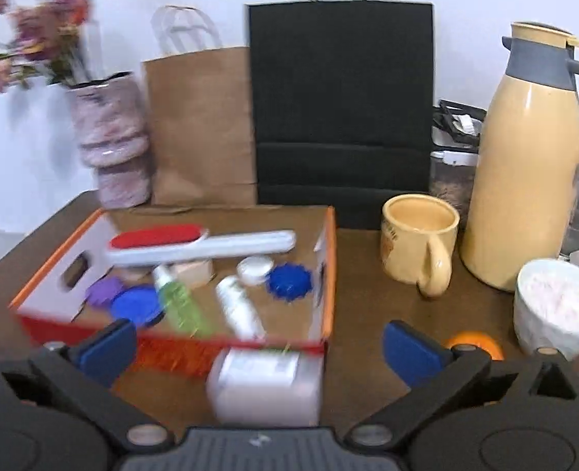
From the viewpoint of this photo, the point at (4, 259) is 52.4 cm away.
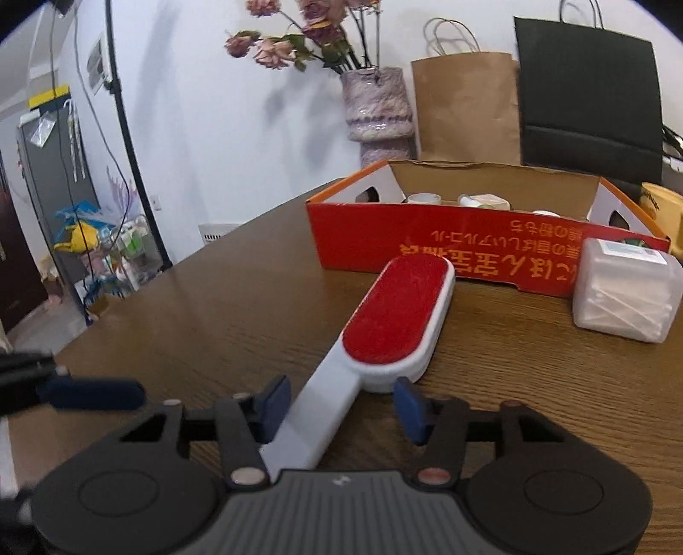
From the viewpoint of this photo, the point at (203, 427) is 8.5 cm away.
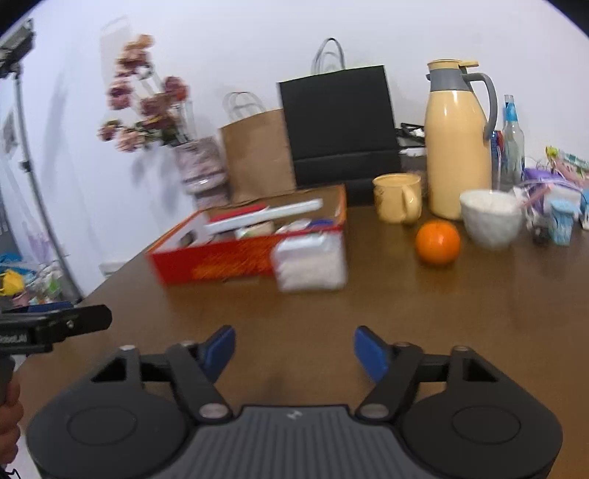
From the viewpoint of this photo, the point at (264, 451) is 4.4 cm away.
